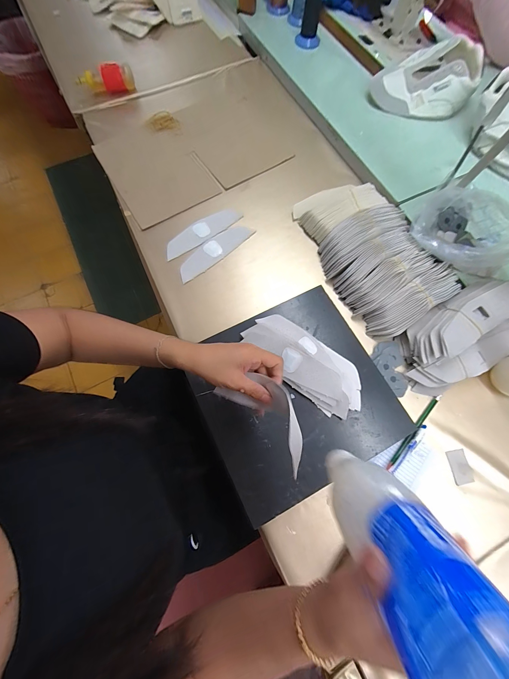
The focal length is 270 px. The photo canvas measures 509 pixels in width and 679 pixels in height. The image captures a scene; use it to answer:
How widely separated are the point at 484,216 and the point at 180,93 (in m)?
0.826

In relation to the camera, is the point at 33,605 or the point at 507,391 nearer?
the point at 33,605

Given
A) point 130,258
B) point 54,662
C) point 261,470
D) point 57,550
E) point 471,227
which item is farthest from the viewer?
point 130,258

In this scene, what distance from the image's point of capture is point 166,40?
0.801m

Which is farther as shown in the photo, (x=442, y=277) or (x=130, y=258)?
(x=130, y=258)

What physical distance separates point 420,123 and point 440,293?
0.482 metres

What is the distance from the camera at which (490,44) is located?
67.9cm

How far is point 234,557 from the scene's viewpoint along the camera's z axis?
0.570 m

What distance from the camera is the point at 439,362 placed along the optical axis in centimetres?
45.3

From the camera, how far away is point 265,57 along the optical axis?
73.6cm

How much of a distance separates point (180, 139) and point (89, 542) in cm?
83.3

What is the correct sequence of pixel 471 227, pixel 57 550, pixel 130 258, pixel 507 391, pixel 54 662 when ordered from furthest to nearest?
pixel 130 258, pixel 471 227, pixel 507 391, pixel 57 550, pixel 54 662

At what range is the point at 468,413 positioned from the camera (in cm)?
46.9

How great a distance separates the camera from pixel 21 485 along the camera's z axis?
0.185 meters

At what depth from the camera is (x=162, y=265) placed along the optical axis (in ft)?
2.040

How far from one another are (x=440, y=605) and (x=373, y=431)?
1.122 feet

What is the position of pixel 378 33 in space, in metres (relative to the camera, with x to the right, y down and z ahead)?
(0.340, -0.841, 0.732)

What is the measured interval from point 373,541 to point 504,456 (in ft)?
1.484

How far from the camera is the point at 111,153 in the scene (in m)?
0.633

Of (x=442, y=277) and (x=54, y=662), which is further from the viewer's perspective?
(x=442, y=277)

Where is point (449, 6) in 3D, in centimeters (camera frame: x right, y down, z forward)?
(63.3, -108.0, 86.3)

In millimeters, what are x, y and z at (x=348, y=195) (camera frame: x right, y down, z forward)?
(193, -297, 549)

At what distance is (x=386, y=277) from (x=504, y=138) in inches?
10.23
